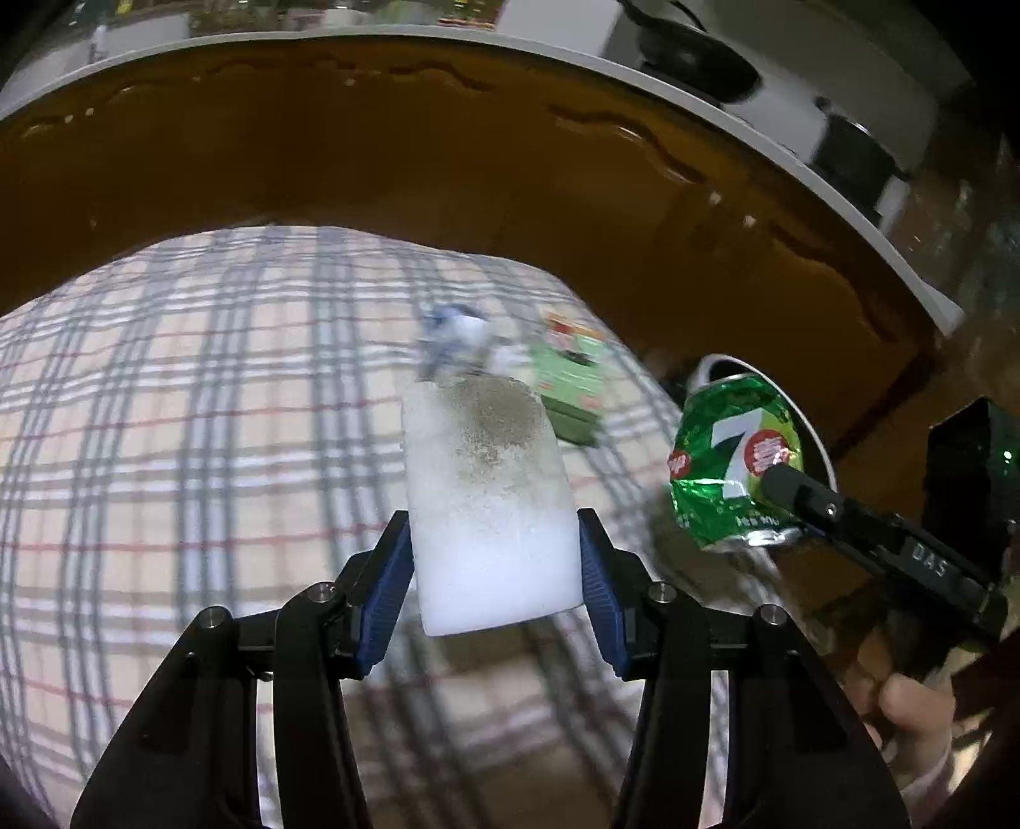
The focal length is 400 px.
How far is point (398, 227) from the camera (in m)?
0.917
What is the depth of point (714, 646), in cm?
6.0
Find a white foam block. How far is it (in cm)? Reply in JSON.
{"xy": [494, 513], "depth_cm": 10.5}
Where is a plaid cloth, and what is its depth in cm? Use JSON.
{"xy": [199, 404], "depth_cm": 18.3}
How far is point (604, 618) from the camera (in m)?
0.078
